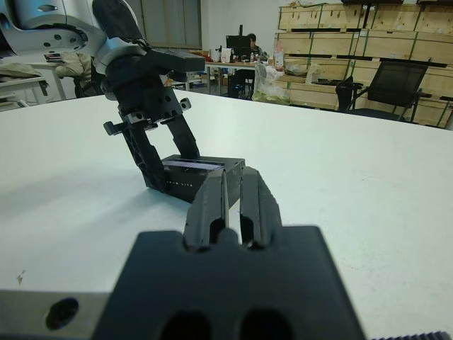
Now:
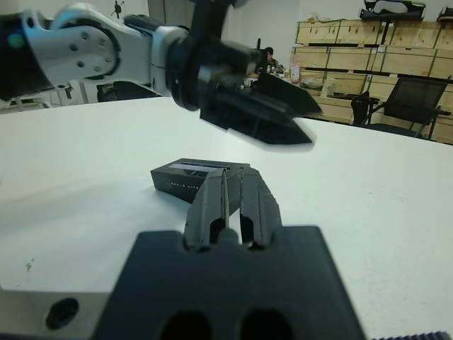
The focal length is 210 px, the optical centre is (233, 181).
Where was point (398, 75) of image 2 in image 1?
[381, 59]
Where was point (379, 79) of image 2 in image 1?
[362, 64]
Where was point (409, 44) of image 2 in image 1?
[390, 28]
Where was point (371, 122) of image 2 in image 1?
[356, 107]
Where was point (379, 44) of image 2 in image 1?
[360, 29]
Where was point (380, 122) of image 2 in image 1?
[364, 107]
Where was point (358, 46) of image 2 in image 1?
[340, 30]
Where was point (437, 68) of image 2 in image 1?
[417, 51]
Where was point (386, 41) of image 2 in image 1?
[368, 25]
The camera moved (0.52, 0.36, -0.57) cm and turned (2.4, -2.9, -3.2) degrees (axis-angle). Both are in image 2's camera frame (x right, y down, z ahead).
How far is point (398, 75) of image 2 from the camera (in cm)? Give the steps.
Same point in image 1: (381, 59)
Lens distortion: small
Corrected for the turn = (381, 59) rotated by (-2.4, 2.9, 3.2) degrees = (400, 75)
Shift in x = 400 - 398 = 2 px, too small to triangulate
Estimated depth: about 223.2 cm
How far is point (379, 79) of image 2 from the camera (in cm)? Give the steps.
Same point in image 1: (362, 64)
Lens distortion: small
Corrected for the turn = (362, 64) rotated by (-2.4, 2.9, 3.2) degrees = (380, 79)
Shift in x = 380 - 379 = 1 px, too small to triangulate
Estimated depth: about 235.9 cm
